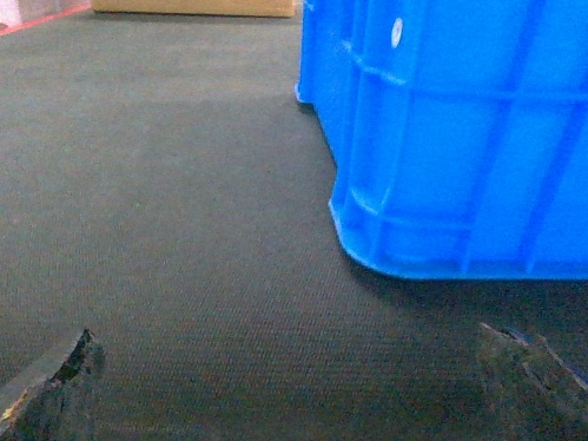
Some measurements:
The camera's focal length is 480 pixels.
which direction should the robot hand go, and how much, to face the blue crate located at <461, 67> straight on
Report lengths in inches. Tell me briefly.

2.7 inches to the right and 1.4 inches up should do it.

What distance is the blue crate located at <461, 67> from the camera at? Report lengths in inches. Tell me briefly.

Estimated at 6.8 inches.

